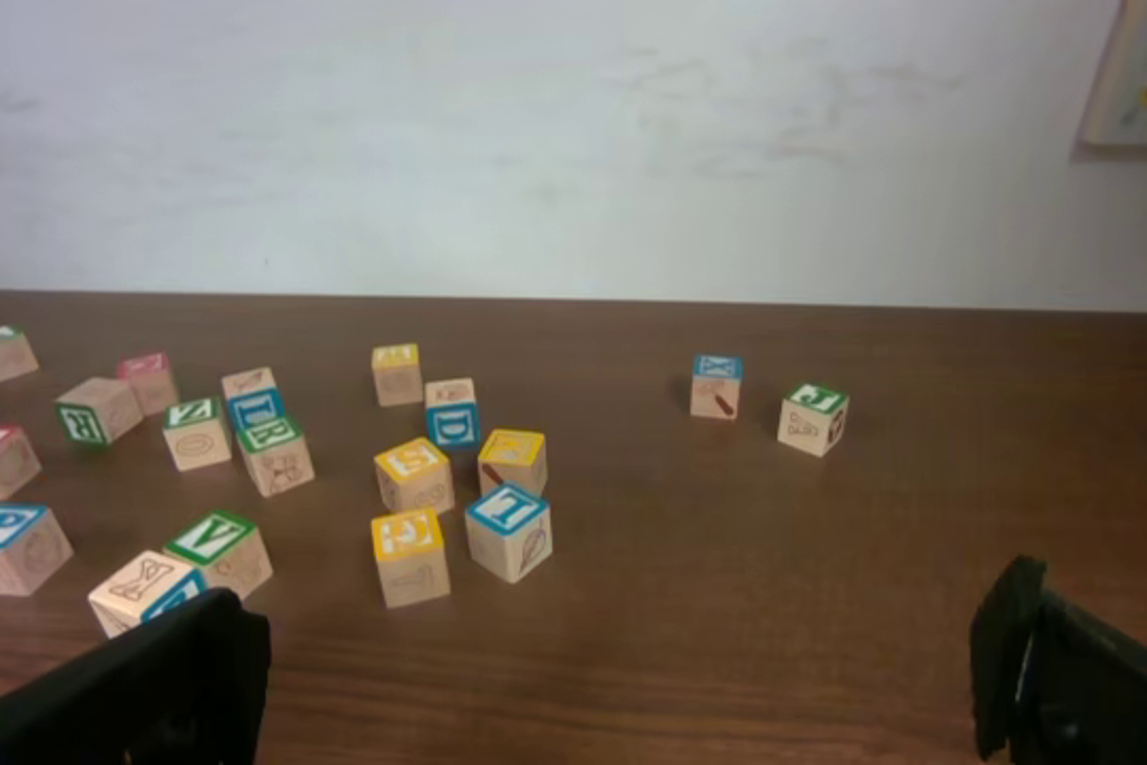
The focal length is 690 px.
> Is the pale square-edged wooden cube at (408, 540) too big across to fit between gripper fingers set to 50 millimetres? Return a boolean.
false
> From the camera's view, to reach the block at (11, 549), which way must the pale square-edged wooden cube at (408, 540) travel horizontally?
left
